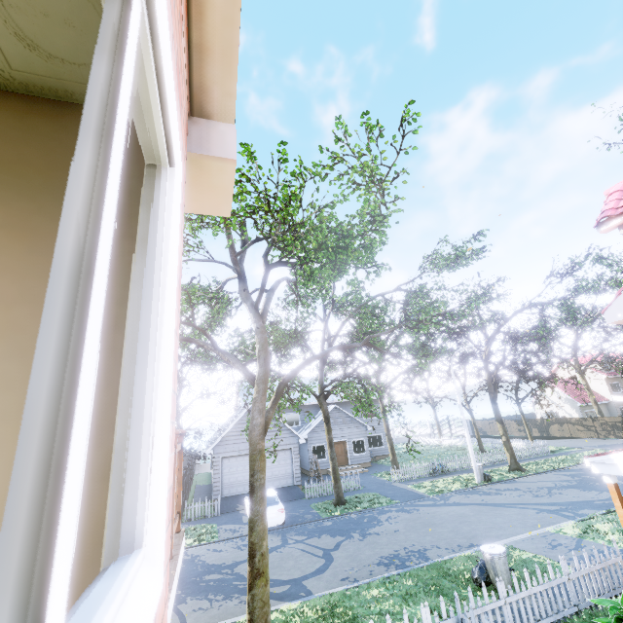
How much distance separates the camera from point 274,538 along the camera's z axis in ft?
47.4

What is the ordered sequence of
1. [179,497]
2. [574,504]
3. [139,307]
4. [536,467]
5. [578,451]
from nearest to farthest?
[139,307] → [179,497] → [574,504] → [536,467] → [578,451]

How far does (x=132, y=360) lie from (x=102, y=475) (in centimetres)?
64

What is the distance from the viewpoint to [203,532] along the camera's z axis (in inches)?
625

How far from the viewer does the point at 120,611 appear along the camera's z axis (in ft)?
1.78

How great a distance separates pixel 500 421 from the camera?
23469mm

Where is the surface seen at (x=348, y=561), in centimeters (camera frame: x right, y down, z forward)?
(135, 921, 1149)

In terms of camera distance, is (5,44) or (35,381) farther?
(5,44)

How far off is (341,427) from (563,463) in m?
17.3

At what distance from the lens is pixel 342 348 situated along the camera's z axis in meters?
11.0

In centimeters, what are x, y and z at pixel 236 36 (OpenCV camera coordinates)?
(-46, -169, 191)

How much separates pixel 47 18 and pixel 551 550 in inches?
634

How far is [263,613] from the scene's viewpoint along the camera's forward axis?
7.44 m

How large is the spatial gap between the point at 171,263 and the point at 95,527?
3.26ft

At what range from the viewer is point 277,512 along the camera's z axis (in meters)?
15.6

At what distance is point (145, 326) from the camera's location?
2.99 ft

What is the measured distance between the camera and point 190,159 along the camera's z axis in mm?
1974

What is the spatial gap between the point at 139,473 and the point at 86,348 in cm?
56

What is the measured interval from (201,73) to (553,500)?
2181 centimetres

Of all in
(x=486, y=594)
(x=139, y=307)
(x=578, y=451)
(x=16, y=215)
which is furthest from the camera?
(x=578, y=451)

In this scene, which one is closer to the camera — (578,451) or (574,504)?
(574,504)

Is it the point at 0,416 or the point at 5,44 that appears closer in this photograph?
the point at 0,416

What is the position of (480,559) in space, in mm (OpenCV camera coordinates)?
(5168, 7580, 9531)
